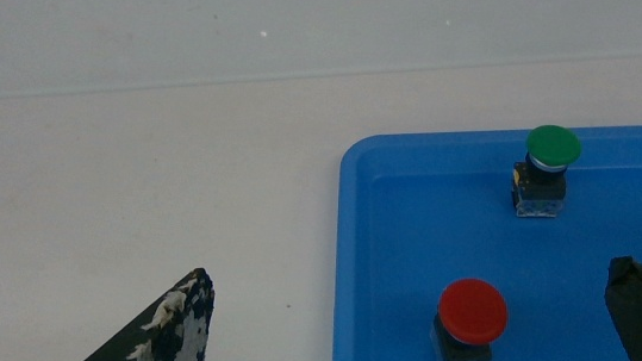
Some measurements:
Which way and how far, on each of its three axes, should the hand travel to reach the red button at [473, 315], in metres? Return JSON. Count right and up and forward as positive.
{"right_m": 0.049, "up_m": -0.129, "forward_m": 0.113}
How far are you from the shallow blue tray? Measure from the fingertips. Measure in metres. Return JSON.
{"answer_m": 0.297}
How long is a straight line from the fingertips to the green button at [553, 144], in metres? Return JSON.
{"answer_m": 0.274}
